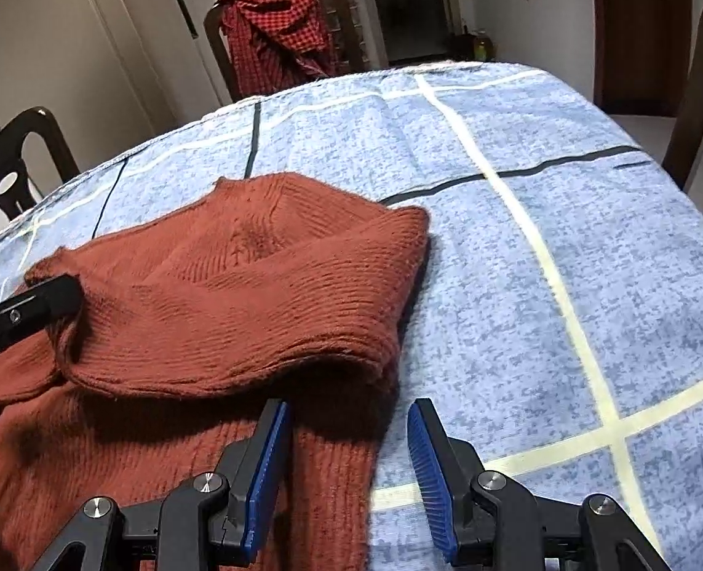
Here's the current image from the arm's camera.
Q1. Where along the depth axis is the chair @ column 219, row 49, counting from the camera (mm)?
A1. approximately 865mm

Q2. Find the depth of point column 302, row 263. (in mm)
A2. approximately 163mm

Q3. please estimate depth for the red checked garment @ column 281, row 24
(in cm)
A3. approximately 80cm

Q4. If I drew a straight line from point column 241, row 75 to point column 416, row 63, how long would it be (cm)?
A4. approximately 242cm

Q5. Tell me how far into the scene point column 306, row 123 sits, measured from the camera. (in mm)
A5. approximately 300mm

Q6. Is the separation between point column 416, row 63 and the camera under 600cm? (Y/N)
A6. Y

